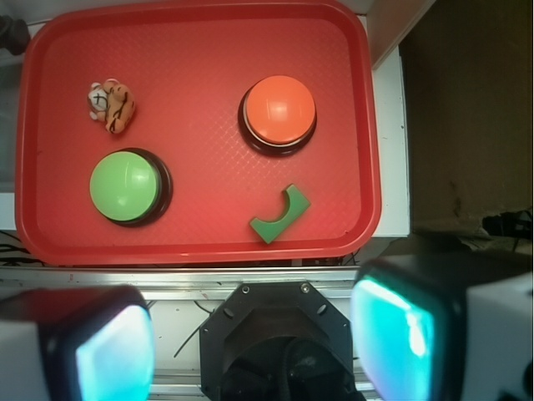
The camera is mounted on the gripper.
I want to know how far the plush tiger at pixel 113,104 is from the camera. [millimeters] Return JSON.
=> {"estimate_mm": 281}
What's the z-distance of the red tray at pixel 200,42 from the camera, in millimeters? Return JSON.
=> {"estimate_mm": 314}
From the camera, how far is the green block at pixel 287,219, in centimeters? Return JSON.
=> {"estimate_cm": 29.3}
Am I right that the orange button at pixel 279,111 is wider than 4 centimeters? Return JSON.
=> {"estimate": true}
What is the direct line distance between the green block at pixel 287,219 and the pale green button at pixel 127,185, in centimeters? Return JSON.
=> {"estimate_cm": 16.7}
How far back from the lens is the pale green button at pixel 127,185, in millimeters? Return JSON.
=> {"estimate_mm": 272}
